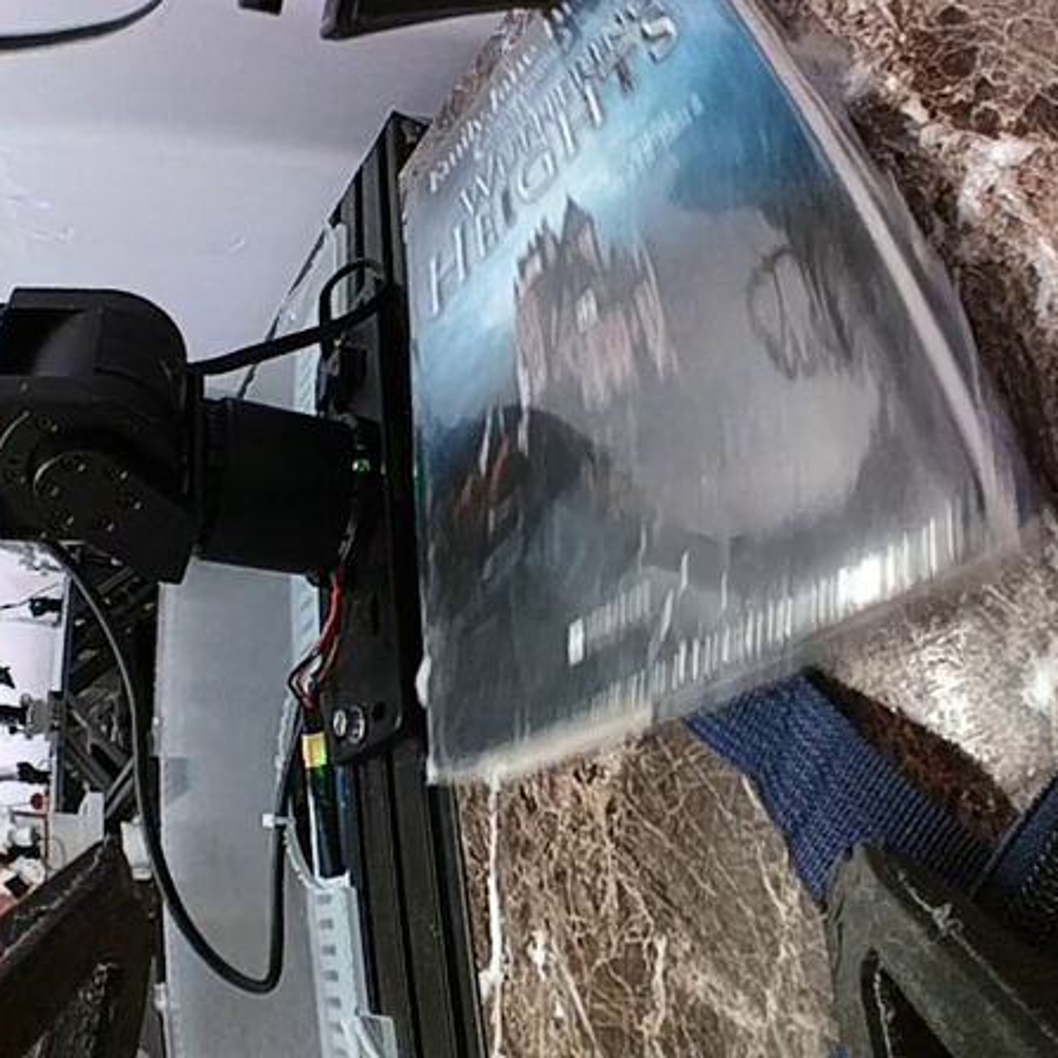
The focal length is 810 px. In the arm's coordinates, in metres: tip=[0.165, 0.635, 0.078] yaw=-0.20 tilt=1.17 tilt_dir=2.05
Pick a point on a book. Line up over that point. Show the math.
Book: pixel (711, 431)
Where the gripper would land: (787, 852)
Error right in the picture ≈ 0.000 m
Error up in the picture ≈ 0.076 m
Picture right, in the arm's axes = (cos(yaw), sin(yaw)) = (cos(-0.20), sin(-0.20)) = (0.980, -0.199)
Picture up, in the arm's axes = (-sin(yaw), cos(yaw)) = (0.199, 0.980)
Move = error right * picture right + error up * picture up = 0.000 * (0.980, -0.199) + 0.076 * (0.199, 0.980) = (0.015, 0.074) m
Target = tip + move = (0.165, 0.635) + (0.015, 0.074) = (0.180, 0.709) m
Length of the move = sqrt(0.015^2 + 0.074^2) = 0.076 m
Already lined up (within 0.02 m)? 0.076 >= 0.02, so no
